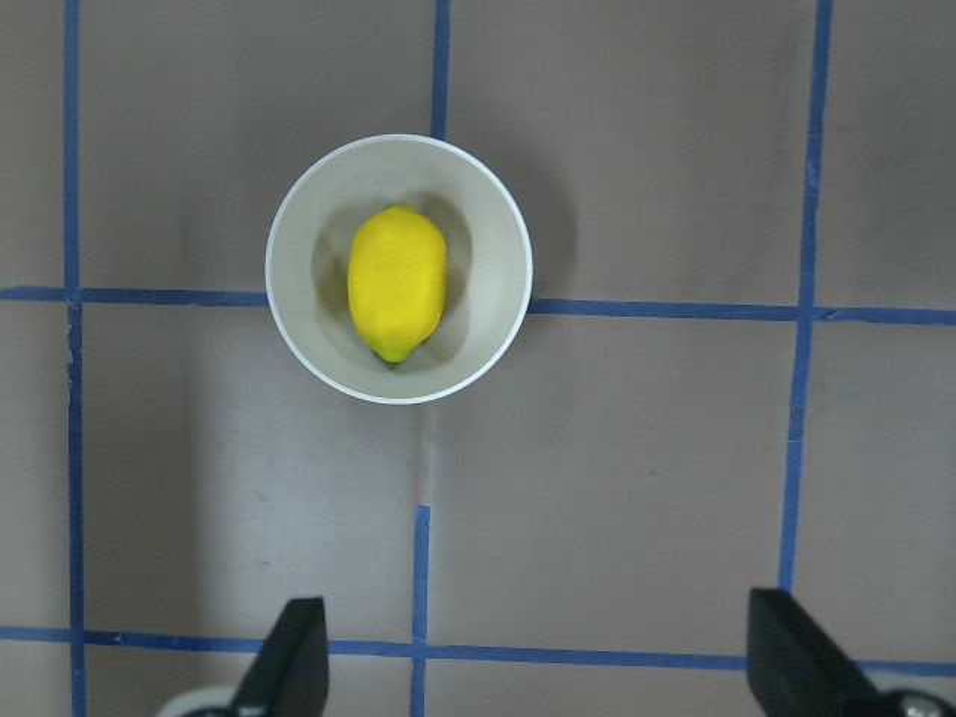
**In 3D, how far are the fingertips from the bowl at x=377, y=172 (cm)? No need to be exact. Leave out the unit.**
31

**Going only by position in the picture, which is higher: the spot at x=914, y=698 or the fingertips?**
the fingertips

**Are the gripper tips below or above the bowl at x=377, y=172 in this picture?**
below

